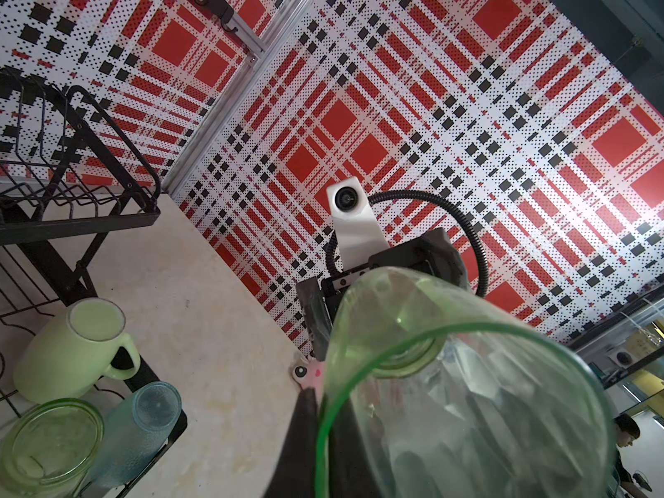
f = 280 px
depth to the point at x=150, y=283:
550 millimeters
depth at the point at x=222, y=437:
467 millimeters
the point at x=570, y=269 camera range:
668 millimeters
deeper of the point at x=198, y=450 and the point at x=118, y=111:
the point at x=118, y=111
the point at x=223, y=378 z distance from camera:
540 millimeters
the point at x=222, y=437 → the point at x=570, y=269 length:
804 millimeters
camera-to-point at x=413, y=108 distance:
674 millimeters
